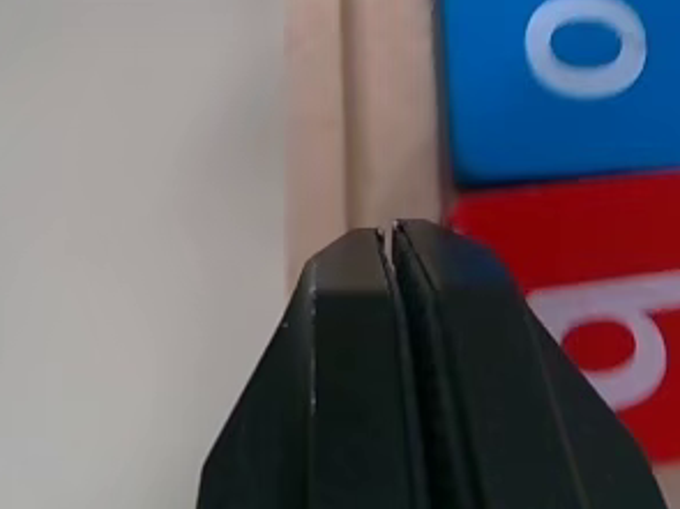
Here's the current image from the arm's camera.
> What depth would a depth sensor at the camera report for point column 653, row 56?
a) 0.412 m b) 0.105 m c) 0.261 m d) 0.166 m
b)
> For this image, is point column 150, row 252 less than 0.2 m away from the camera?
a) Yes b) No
a)
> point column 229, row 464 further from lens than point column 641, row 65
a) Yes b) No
b)
